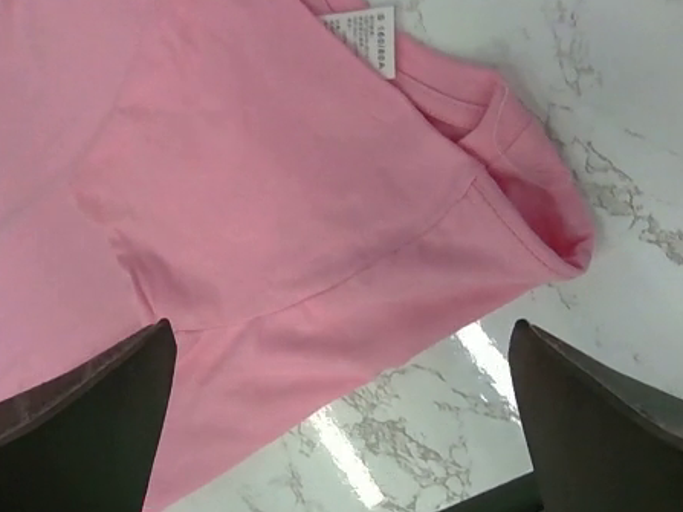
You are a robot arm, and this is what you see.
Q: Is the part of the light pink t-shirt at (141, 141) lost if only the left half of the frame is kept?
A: No.
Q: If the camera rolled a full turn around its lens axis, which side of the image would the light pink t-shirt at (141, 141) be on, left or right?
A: Left.
